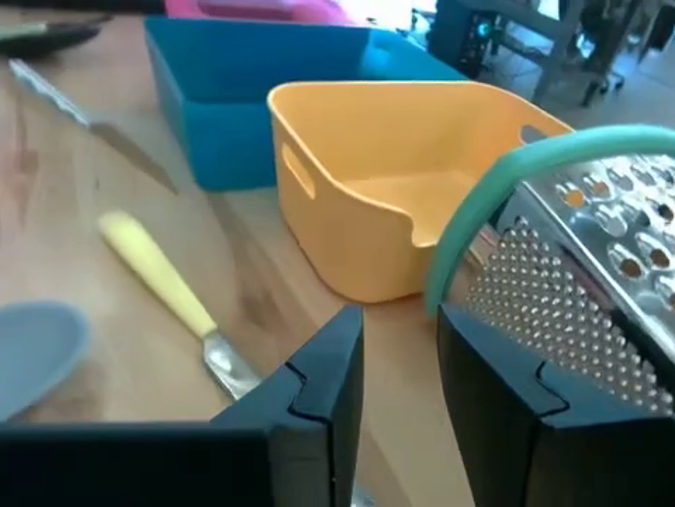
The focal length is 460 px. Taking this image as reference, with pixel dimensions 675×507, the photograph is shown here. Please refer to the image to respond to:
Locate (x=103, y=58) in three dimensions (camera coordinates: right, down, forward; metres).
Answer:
(-0.240, -0.200, 0.481)

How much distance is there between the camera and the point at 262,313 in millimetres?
247

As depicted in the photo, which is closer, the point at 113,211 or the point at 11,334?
the point at 11,334

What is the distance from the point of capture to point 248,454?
0.035m

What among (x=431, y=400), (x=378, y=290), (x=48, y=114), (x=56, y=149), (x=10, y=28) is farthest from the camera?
(x=10, y=28)

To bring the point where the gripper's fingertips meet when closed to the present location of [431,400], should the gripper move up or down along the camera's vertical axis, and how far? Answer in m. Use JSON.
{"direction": "down", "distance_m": 0.053}

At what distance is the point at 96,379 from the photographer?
0.205 meters

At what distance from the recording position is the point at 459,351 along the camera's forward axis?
0.089 m

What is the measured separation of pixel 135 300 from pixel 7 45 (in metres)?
0.353

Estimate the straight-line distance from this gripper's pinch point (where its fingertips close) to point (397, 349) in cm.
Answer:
13.6

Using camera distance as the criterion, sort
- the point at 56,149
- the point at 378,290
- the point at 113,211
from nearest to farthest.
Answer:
the point at 378,290 < the point at 113,211 < the point at 56,149

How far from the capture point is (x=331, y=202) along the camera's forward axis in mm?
220

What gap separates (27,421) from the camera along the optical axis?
187 mm

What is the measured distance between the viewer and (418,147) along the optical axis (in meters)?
0.363

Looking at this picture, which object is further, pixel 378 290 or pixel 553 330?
pixel 378 290

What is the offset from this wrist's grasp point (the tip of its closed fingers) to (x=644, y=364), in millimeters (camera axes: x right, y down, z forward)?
(85, 19, 37)

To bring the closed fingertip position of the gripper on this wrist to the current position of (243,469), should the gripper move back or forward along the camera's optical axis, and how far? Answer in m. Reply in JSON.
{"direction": "back", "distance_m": 0.073}

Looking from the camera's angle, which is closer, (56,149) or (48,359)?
(48,359)

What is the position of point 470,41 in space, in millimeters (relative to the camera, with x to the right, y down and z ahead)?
(952, -1511, 3188)

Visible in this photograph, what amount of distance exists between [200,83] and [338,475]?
43.7 cm

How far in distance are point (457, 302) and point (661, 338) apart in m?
0.096

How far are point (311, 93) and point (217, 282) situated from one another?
0.135 meters

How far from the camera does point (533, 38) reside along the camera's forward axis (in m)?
3.152

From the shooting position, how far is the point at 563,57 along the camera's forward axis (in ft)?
9.567

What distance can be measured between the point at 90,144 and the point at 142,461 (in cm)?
37.2

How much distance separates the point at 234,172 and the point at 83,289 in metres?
0.123

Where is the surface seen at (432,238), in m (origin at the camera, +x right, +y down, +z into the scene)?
(0.067, -0.010, 0.317)
